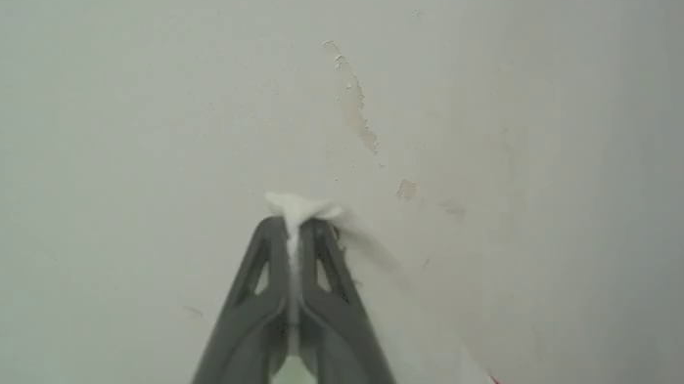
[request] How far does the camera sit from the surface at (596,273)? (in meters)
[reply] It's roughly 0.418 meters from the lens.
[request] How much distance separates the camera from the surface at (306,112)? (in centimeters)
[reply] The surface at (306,112) sits about 35.2 centimeters away.
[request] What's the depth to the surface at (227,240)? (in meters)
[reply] Its depth is about 0.338 meters.
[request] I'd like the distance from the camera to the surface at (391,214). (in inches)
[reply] The depth is 14.5 inches.
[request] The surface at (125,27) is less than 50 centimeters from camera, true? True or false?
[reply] true
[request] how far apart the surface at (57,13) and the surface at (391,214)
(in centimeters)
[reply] It's about 27.4 centimeters.
